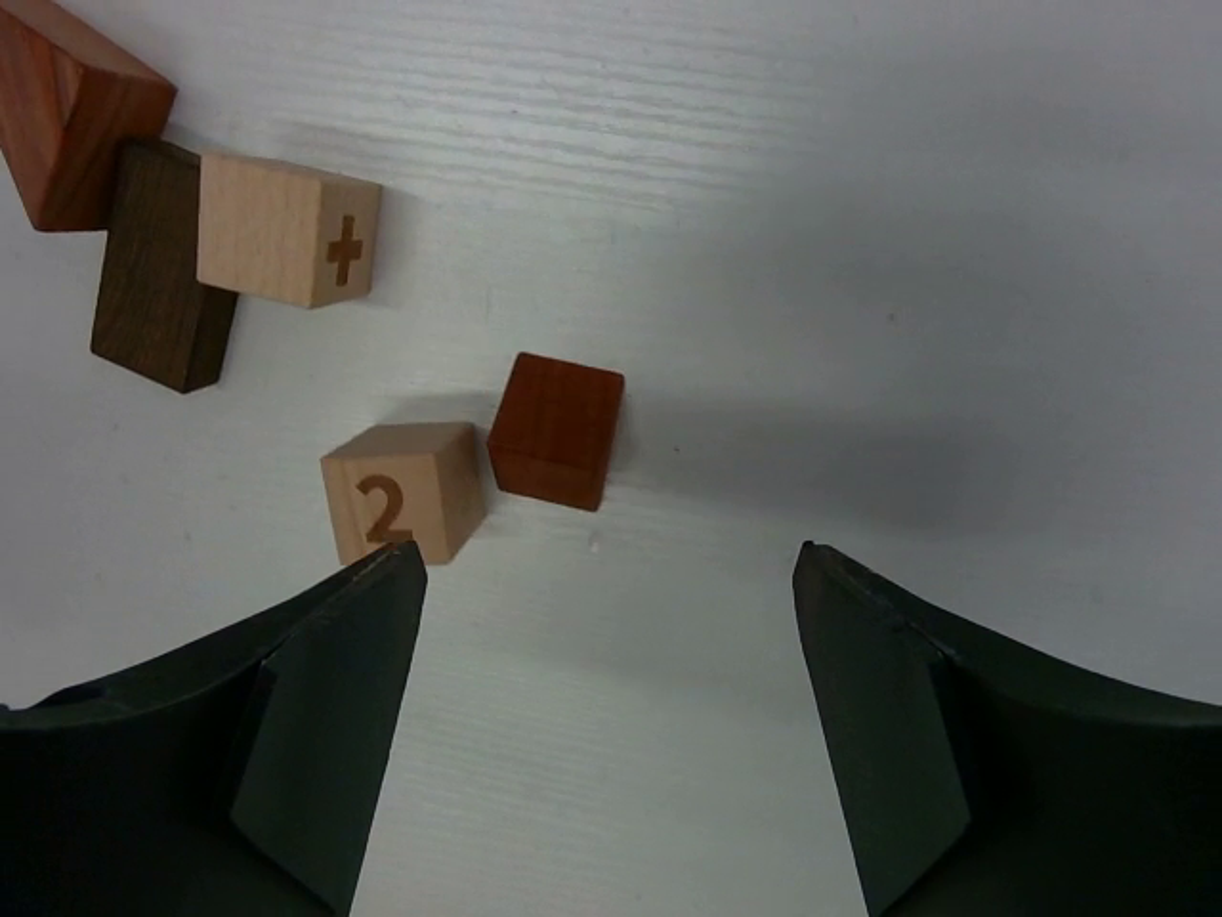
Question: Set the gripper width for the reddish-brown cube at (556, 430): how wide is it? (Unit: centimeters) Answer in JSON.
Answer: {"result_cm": 3}

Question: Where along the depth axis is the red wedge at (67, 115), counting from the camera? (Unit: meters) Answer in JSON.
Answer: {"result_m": 0.17}

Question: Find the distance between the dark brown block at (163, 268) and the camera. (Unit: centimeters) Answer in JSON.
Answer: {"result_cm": 19}

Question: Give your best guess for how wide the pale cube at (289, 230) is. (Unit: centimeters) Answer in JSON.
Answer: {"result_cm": 4}

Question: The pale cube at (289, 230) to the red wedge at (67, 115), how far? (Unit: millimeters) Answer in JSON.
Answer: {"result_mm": 57}

